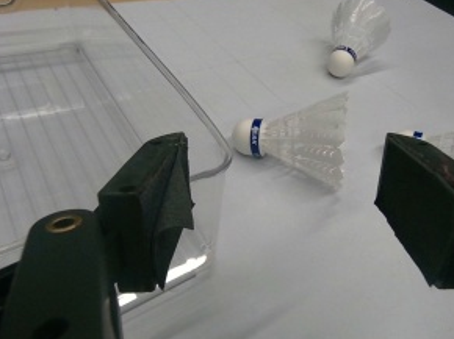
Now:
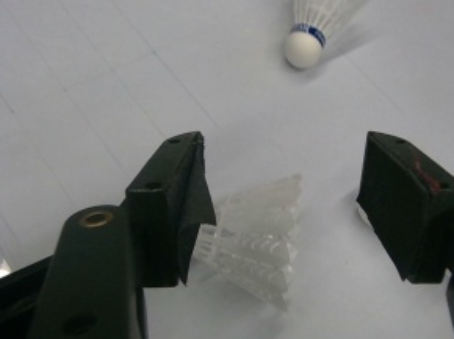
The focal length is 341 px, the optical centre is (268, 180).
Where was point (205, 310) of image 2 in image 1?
[279, 194]
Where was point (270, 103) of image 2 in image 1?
[318, 93]
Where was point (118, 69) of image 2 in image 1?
[214, 67]
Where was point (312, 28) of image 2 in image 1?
[348, 48]
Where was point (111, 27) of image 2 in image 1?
[210, 47]
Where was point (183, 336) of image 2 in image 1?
[263, 206]
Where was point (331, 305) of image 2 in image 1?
[373, 206]
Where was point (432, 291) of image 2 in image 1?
out of view
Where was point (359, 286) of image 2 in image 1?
hidden
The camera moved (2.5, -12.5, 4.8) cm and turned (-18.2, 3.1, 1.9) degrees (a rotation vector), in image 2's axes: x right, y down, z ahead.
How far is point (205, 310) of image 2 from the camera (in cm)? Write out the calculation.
In image 1: (279, 194)
Lens distortion: small
Corrected for the turn = (279, 194) rotated by (18.2, -3.1, -1.9) degrees = (259, 83)
Shift in y = 83 - 310 = -227 px
Pixels from centre = 83 - 180 = -97 px
Depth = (focal length * move down - pixels from centre * move ahead) / shift = (341 * (-12.5) - (-97) * 4.8) / (-227) = (-4262.5 - (-465.6)) / (-227) = -3796.9 / (-227) = 16.7 cm
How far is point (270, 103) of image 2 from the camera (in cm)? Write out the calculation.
In image 1: (318, 93)
Lens distortion: small
Corrected for the turn = (318, 93) rotated by (18.2, -3.1, -1.9) degrees = (300, -38)
Shift in y = -38 - 103 = -141 px
Pixels from centre = -38 - 180 = -218 px
Depth = (focal length * move down - pixels from centre * move ahead) / shift = (341 * (-12.5) - (-218) * 4.8) / (-141) = (-4262.5 - (-1046.4)) / (-141) = -3216.1 / (-141) = 22.8 cm
